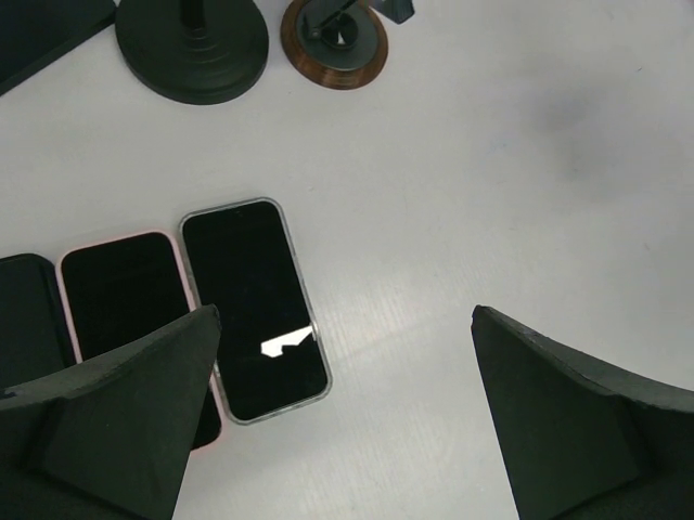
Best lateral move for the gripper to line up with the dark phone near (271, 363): left.
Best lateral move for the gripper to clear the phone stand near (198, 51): right.
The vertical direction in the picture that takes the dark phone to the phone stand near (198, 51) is up.
